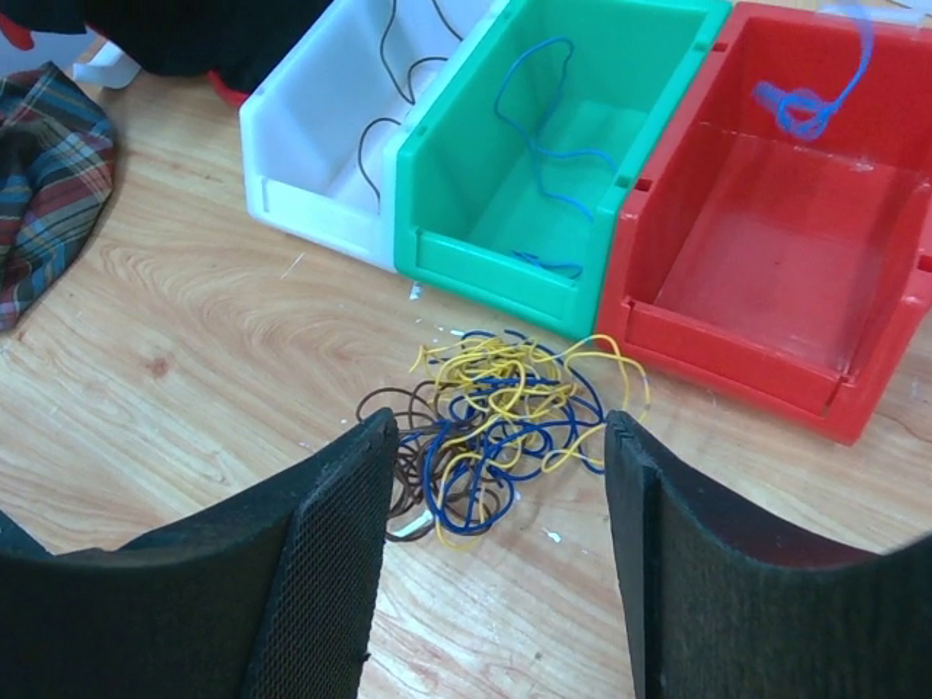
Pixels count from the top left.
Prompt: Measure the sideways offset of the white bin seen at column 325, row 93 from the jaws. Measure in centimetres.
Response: Left: 12.4 centimetres.

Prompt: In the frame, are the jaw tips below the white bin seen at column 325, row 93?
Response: Yes.

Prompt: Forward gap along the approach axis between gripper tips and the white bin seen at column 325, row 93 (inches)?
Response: 11.8 inches.

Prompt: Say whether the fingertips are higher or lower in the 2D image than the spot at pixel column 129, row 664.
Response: Higher.

